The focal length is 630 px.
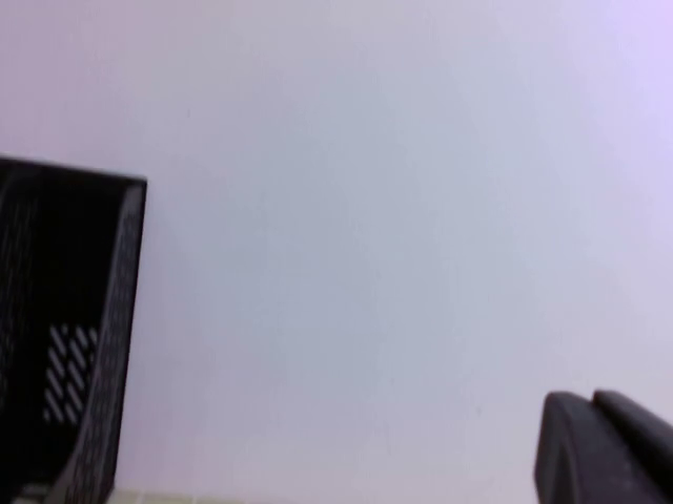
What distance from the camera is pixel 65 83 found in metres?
0.518

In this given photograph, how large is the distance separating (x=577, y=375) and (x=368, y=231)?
0.819 feet

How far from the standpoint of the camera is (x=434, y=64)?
1.791ft

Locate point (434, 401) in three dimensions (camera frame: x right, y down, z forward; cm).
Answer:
(10.1, 13.5, 60.3)

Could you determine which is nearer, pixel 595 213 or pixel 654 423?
pixel 654 423

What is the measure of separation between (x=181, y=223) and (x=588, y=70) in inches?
14.91

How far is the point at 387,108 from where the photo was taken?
54.9 cm

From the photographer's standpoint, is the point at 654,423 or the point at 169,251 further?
the point at 169,251

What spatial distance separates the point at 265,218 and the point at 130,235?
0.113m

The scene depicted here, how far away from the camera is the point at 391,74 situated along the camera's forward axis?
21.39 inches

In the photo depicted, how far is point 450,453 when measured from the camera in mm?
613

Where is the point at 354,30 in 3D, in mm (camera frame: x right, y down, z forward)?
(22, -192, 534)

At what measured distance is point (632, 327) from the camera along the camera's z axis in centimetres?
61.2

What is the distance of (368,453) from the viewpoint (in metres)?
0.604

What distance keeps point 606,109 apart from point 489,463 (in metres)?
0.348

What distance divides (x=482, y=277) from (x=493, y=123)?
0.139 metres

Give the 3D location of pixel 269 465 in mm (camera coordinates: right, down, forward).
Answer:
(-55, 193, 595)

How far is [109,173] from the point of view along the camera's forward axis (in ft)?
1.735

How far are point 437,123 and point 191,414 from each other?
0.341 metres

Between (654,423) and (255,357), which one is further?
(255,357)

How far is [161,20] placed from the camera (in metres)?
0.517
